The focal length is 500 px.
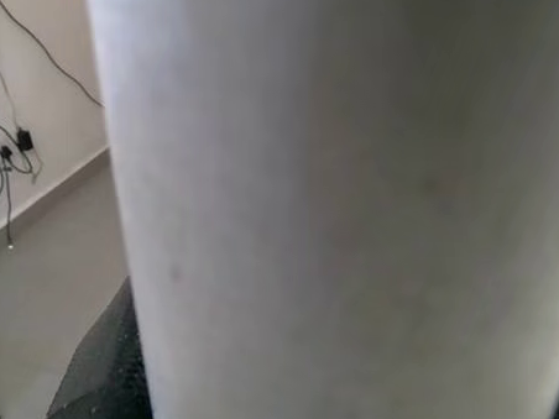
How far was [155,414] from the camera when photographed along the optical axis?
68 mm

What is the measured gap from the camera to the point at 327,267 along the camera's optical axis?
1.96 inches

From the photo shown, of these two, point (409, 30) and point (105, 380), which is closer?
point (409, 30)

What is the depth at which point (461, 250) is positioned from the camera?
0.049 m

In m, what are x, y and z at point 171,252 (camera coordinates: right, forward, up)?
(-0.012, 0.055, -0.005)

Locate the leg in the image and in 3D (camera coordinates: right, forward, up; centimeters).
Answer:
[353, 127], at (0.6, 4.3, 0.7)

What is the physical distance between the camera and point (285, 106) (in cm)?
4.4

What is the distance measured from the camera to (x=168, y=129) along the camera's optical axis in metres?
0.048

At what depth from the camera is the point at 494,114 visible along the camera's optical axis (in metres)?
0.043

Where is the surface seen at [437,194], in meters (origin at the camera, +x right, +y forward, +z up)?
(0.014, 0.046, 0.001)

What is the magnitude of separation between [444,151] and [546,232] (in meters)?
0.015

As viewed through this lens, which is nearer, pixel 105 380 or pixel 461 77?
pixel 461 77

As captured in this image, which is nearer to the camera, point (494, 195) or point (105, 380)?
point (494, 195)

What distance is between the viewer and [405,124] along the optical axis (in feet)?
0.141

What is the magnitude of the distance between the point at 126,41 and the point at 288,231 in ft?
0.081

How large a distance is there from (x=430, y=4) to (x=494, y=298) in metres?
0.030

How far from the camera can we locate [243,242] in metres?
0.051
